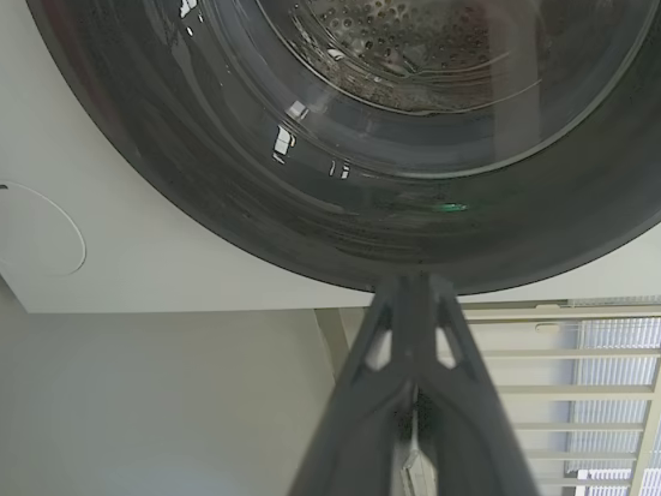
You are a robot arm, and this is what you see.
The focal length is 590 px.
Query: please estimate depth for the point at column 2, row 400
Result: 61.2 centimetres
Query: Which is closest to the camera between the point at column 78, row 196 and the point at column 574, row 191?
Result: The point at column 574, row 191
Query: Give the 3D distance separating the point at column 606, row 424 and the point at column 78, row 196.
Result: 162.5 centimetres
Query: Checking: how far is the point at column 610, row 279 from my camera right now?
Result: 46.3 centimetres
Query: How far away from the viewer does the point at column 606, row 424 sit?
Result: 165.0 centimetres
